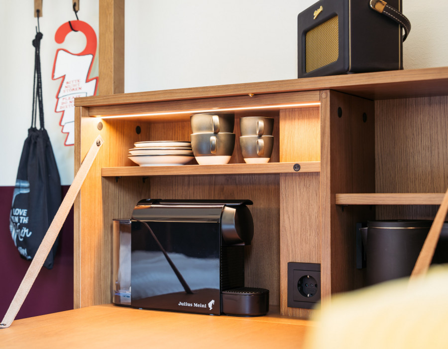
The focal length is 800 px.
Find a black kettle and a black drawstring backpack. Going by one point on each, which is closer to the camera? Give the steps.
Black kettle: at (392, 248), depth ~ 160.4 cm
Black drawstring backpack: at (35, 181), depth ~ 223.1 cm
Compare the depths: 160.4 < 223.1
Closer to the camera: black kettle
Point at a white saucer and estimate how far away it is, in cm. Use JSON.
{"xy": [161, 159], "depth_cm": 184.7}
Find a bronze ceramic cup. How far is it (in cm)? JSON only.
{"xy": [212, 122], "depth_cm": 177.3}
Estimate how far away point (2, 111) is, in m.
2.41
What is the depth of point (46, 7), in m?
2.35
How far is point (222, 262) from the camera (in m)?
1.76
